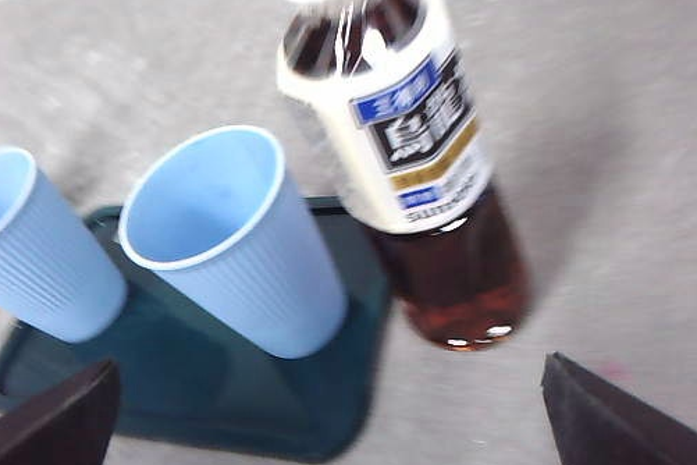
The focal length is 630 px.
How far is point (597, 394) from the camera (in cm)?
10.2
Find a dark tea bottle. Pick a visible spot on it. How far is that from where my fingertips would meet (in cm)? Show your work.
Where the fingertips would meet: pixel (336, 377), depth ≈ 12.3 cm
Dark tea bottle: pixel (367, 57), depth ≈ 18.1 cm
Ahead = object depth - fingertip depth = 18.1 - 12.3 = 5.8 cm
Right of the fingertips ≈ 1.0 cm
Down from the fingertips ≈ -7.8 cm
Straight-line distance = √(ahead² + right² + down²) = √(5.8² + 1.0² + (-7.8)²) = 9.8 cm
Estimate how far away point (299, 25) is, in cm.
19.3
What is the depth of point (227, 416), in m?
0.33
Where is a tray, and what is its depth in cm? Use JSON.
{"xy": [201, 387], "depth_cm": 34.3}
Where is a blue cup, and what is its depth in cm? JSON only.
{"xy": [0, 241], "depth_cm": 32.3}
